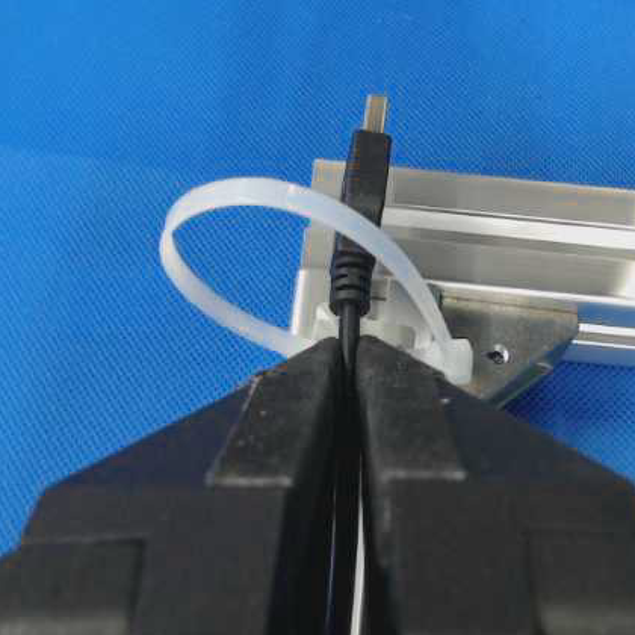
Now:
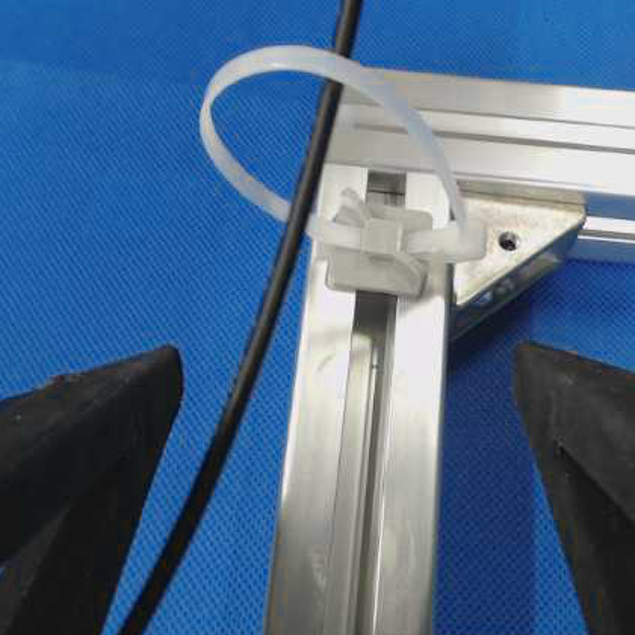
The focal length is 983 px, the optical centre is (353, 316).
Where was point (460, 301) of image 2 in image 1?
hidden
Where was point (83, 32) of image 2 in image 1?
[55, 108]
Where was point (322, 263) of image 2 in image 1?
hidden
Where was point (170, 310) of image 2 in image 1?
[139, 416]
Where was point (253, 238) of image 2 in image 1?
[228, 335]
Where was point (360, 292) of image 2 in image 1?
hidden
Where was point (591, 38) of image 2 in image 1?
[586, 117]
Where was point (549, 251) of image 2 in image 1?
[540, 361]
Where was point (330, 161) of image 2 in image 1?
[308, 266]
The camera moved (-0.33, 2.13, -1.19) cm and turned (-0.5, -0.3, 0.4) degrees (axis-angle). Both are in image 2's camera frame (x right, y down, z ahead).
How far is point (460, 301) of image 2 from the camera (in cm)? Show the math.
Match in image 1: hidden, so can't triangulate
Depth ≈ 19.9 cm
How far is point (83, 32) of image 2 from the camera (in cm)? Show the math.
Match in image 1: (55, 108)
Lens distortion: small
Without the rotation = (55, 108) rotated by (0.5, 0.3, -0.4) degrees = (59, 101)
Shift in y = 101 − 32 = 69 px
Pixels from centre = 101 − 316 = -215 px
Depth = (focal length × move down − pixels from centre × move ahead) / shift = (983 × 2.13 − (-215) × (-1.19)) / 69 = (2093.79 − 255.85) / 69 = 1837.94 / 69 = 26.6 cm
